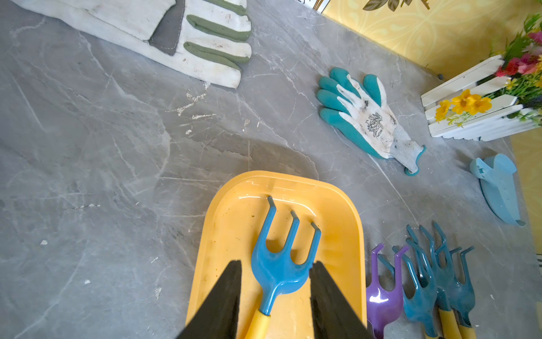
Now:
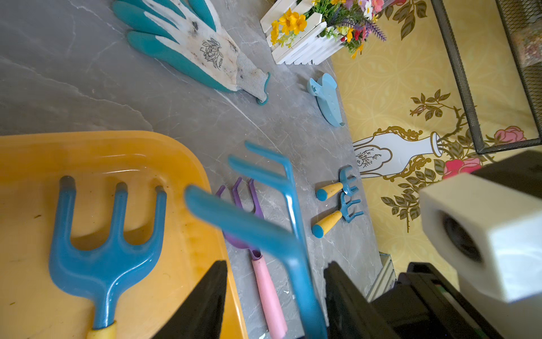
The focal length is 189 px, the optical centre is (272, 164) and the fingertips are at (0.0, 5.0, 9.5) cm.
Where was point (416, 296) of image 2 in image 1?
out of view
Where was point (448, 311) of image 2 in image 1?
out of view
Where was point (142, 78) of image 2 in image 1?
[320, 139]
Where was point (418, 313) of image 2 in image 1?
out of view
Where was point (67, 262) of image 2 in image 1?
[260, 253]
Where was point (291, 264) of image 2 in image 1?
out of view
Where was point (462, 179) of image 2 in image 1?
out of view
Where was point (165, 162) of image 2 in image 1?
[326, 208]
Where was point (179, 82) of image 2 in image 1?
[343, 145]
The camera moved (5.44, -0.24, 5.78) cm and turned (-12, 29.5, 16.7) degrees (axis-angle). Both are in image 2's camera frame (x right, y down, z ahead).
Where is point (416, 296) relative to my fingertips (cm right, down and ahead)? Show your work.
In image 1: out of view, so can't triangulate
Depth by eye ≈ 10.9 cm
Right of the camera ≈ 8.3 cm
Down from the camera ≈ 7.1 cm
From the fingertips = (right, down, depth) - fingertips = (8.3, 7.1, 10.9) - (0.0, 5.0, 9.5) = (8.3, 2.1, 1.4) cm
If I closed now, would that point be between the fingertips? no
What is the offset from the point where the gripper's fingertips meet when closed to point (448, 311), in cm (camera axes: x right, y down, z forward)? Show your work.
In image 1: out of view, so can't triangulate
Depth by eye ≈ 10.0 cm
Right of the camera ≈ 9.3 cm
Down from the camera ≈ 7.3 cm
From the fingertips = (right, down, depth) - fingertips = (9.3, 7.3, 10.0) - (0.0, 5.0, 9.5) = (9.3, 2.3, 0.5) cm
If I closed now, would that point be between the fingertips? no
